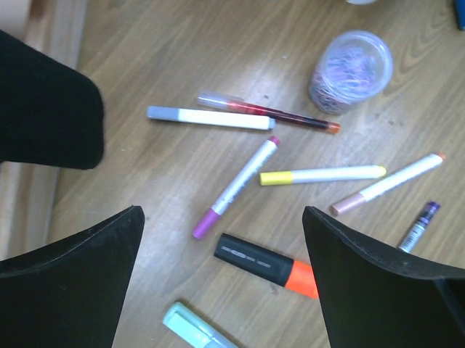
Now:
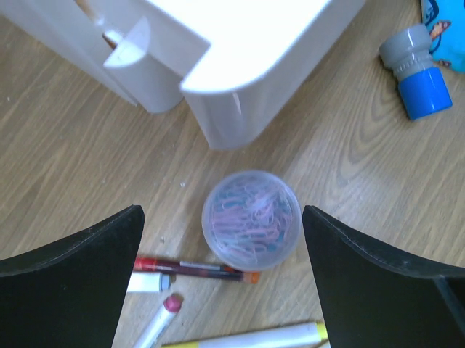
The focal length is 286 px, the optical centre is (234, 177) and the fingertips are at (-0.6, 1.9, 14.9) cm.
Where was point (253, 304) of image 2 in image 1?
[331, 149]
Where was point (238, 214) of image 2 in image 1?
[342, 67]
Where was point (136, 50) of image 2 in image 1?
out of view
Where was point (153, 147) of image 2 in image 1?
[264, 26]
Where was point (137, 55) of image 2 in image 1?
out of view
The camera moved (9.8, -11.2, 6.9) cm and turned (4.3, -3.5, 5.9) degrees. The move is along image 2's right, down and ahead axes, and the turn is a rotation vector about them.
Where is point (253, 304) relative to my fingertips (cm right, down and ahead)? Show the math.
In image 1: (331, 149)
Lens distortion: small
With the camera's turn undone = (331, 149) rotated by (-4.3, 3.5, -5.9) degrees = (348, 159)
Shift in y = 159 − 304 = -145 px
Pixels from centre = 159 − 177 = -18 px
Depth = (focal length × move down − pixels from centre × move ahead) ÷ shift = (286 × (-11.2) − (-18) × 6.9) ÷ (-145) = (-3203.2 − (-124.2)) ÷ (-145) = -3079 ÷ (-145) = 21.2 cm
Right of the camera ≈ 1.4 cm
Down from the camera ≈ 9.6 cm
From the fingertips = (right, down, depth) − fingertips = (1.4, 9.6, 21.2) − (-0.6, 1.9, 14.9) = (2.0, 7.7, 6.3) cm
Between the fingers? no
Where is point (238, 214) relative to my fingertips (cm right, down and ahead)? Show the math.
In image 1: (342, 67)
Lens distortion: small
With the camera's turn undone = (342, 67) rotated by (-4.3, 3.5, -5.9) degrees = (348, 77)
Shift in y = 77 − 214 = -137 px
Pixels from centre = 77 − 177 = -100 px
Depth = (focal length × move down − pixels from centre × move ahead) ÷ shift = (286 × (-11.2) − (-100) × 6.9) ÷ (-137) = (-3203.2 − (-690)) ÷ (-137) = -2513.2 ÷ (-137) = 18.3 cm
Right of the camera = (x − centre x) × depth ÷ focal length = (238 − 234) × 18.3 ÷ 286 = 0.3 cm
Down from the camera = (y − centre y) × depth ÷ focal length = (214 − 177) × 18.3 ÷ 286 = 2.4 cm
From the fingertips = (right, down, depth) − fingertips = (0.3, 2.4, 18.3) − (-0.6, 1.9, 14.9) = (0.9, 0.5, 3.4) cm
Between the fingers? no
